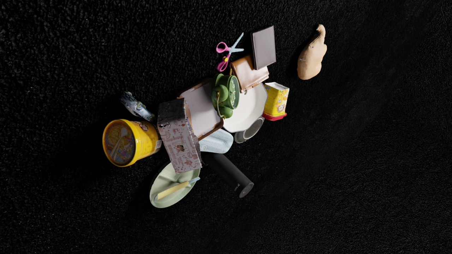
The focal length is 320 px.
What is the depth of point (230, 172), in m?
1.13
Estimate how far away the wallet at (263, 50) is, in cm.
102.3
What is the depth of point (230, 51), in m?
0.94
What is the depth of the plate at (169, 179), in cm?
117.8
